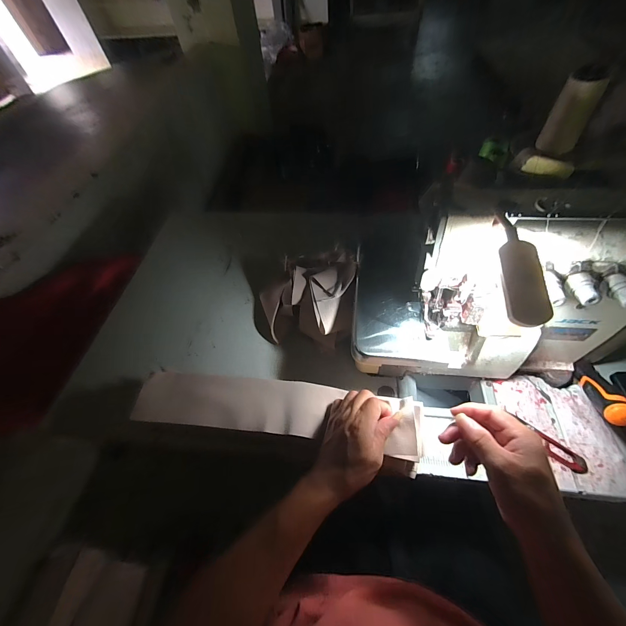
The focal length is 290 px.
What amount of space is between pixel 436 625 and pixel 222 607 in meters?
0.229

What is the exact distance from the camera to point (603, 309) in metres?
0.332

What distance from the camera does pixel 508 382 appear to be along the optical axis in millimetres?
423

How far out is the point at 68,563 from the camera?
0.436m

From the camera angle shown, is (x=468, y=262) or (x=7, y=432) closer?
(x=468, y=262)

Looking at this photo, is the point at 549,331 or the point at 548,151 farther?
the point at 548,151

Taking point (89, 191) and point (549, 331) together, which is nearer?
point (549, 331)

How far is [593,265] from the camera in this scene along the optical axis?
0.295 meters

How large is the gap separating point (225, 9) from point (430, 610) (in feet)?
8.085

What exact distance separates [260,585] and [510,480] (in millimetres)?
236

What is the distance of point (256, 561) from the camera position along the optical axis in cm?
26.1

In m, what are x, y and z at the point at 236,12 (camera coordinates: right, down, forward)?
(-0.431, -1.692, 1.626)

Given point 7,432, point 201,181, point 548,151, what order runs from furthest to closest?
point 201,181 > point 7,432 > point 548,151

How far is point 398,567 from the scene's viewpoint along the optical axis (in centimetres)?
42.4

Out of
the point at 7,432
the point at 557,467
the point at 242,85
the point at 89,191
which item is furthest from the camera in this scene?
the point at 242,85

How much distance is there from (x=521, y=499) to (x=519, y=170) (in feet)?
1.161

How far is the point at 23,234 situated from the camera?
0.854 m

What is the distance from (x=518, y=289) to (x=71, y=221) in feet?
3.828

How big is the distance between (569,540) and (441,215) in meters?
0.287

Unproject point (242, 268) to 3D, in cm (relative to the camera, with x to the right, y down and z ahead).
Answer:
(-14.5, -9.3, 59.7)

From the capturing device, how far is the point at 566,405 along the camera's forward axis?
39.3 cm

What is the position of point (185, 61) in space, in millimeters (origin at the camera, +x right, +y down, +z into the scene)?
(-776, -1530, 1756)

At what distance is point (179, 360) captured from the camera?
47.9cm
